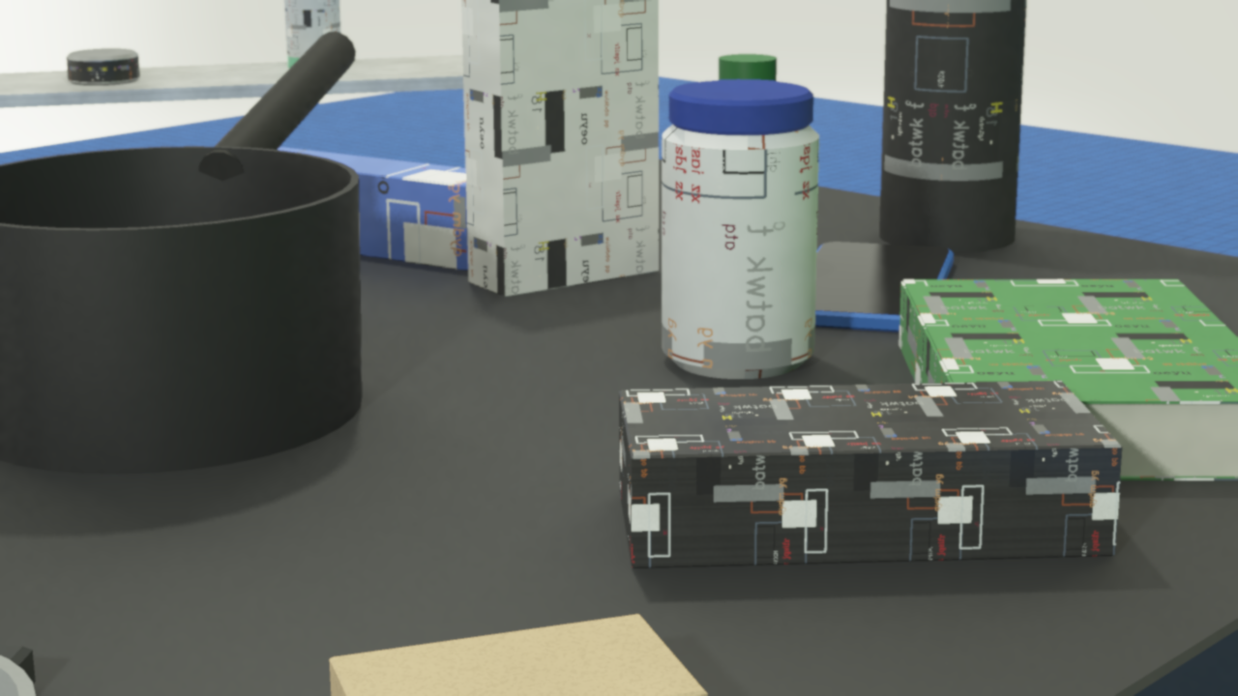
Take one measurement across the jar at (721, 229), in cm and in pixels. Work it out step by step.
Physical size: about 6.6 cm
Edges: (663, 229), (816, 229)
Size in the image = 816 - 663 = 153 px
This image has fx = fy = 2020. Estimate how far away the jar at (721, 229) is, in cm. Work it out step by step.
Depth = focal length * physical size / size in the image = 2020 * 6.6 / 153 = 87.1 cm
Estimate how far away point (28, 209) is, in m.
0.869
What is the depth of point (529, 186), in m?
1.006
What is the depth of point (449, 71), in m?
2.488
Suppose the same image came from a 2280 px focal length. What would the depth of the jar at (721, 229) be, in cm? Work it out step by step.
Depth = focal length * physical size / size in the image = 2280 * 6.6 / 153 = 98.4 cm
